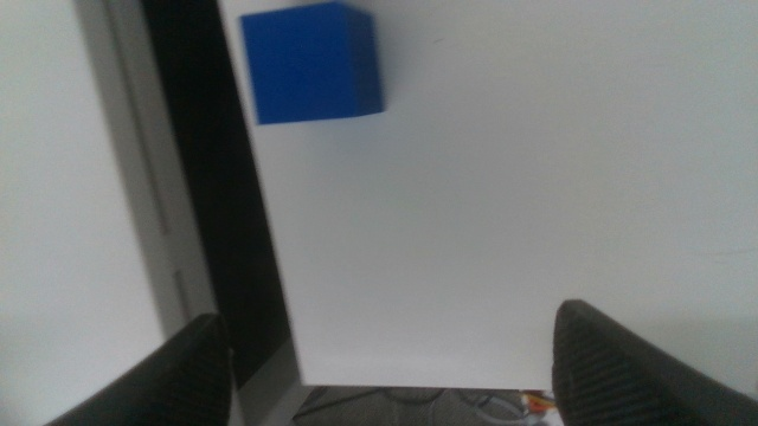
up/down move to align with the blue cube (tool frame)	up: 5 cm
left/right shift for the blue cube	left: 3 cm
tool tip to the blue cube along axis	14 cm
